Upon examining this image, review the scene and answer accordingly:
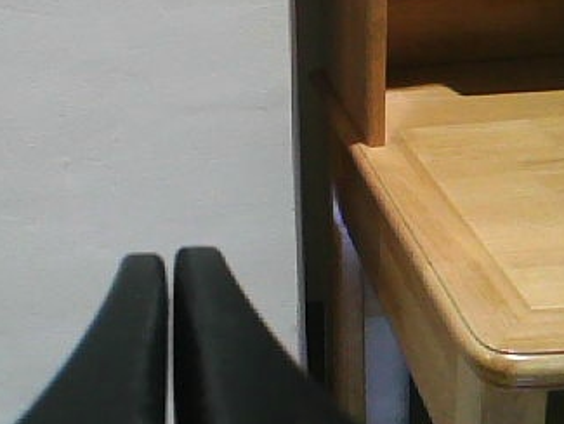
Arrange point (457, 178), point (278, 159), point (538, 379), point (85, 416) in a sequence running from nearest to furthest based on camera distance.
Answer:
1. point (85, 416)
2. point (538, 379)
3. point (457, 178)
4. point (278, 159)

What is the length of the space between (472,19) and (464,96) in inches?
5.49

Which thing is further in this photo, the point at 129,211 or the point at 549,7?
the point at 549,7

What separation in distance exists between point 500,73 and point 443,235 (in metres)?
0.392

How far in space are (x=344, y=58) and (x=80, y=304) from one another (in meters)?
0.354

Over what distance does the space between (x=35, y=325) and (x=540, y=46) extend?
635mm

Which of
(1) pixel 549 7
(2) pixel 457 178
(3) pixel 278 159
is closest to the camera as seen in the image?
(2) pixel 457 178

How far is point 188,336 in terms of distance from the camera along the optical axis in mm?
99

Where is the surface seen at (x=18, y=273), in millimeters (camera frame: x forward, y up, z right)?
(817, -61, -251)

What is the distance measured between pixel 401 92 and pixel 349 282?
208 millimetres

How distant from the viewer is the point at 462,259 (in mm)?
600

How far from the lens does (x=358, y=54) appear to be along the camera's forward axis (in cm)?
79.0

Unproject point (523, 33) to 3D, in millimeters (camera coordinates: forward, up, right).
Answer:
(1007, 203, 271)

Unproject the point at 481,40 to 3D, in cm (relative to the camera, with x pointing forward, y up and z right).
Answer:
(100.6, 19.6, 22.6)

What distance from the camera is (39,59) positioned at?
726 mm

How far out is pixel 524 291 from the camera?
0.568m

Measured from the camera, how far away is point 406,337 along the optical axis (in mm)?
667

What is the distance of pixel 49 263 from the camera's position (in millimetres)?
817

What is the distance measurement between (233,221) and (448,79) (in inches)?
12.06

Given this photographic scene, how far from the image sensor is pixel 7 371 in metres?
0.865

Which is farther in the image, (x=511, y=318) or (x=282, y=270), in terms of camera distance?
(x=282, y=270)

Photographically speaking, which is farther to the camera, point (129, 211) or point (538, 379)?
point (129, 211)

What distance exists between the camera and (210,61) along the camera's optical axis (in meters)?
0.744
